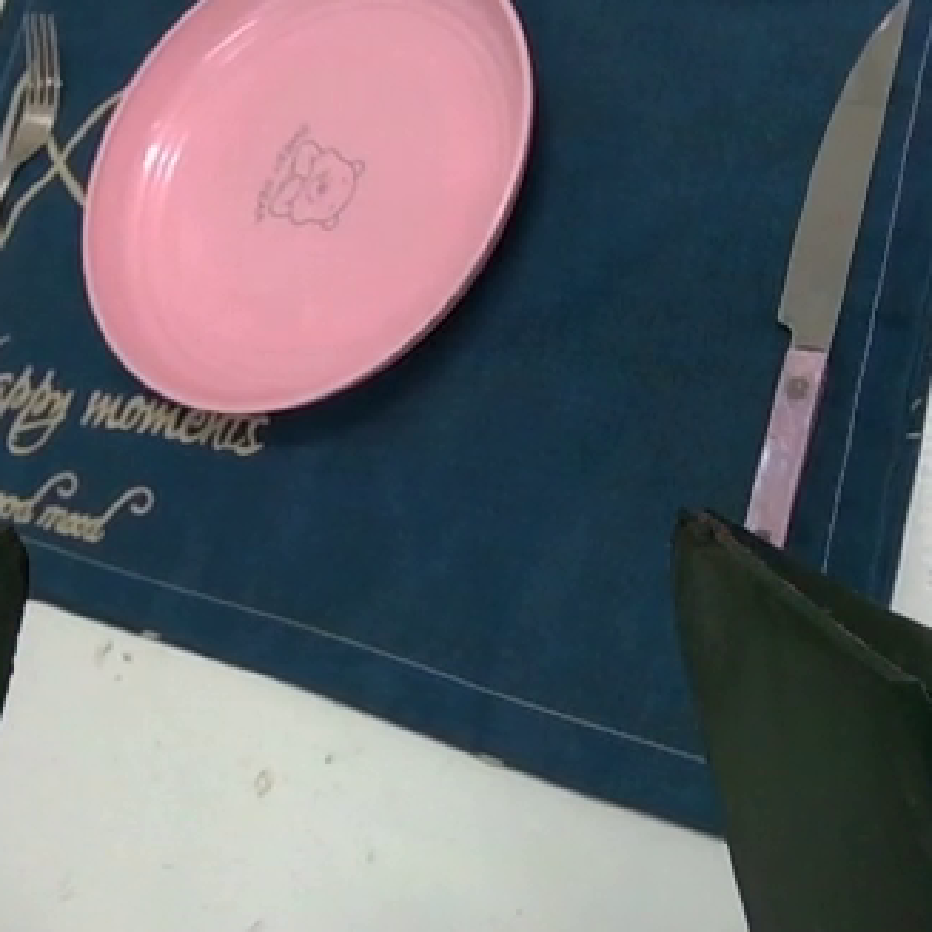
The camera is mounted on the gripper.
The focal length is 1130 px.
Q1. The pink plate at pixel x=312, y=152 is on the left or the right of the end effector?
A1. Left.

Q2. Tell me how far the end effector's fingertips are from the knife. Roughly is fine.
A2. 10 inches.

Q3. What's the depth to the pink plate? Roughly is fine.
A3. 18 inches.

